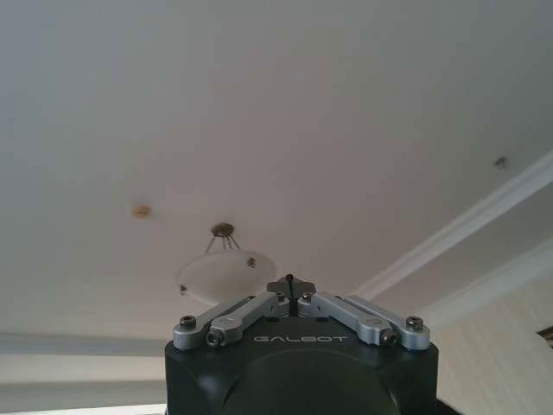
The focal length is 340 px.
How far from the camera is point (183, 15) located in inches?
43.06
